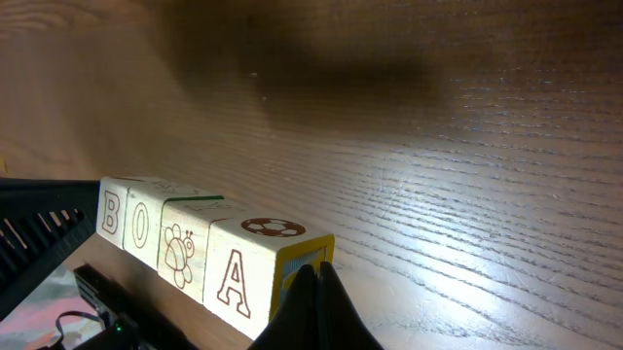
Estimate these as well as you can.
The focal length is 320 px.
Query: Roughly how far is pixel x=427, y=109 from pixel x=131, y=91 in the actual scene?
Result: Close to 29.1 cm.
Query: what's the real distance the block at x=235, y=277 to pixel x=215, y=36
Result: 19.0 cm or so.
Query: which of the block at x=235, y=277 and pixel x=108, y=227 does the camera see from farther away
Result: It's pixel x=108, y=227.
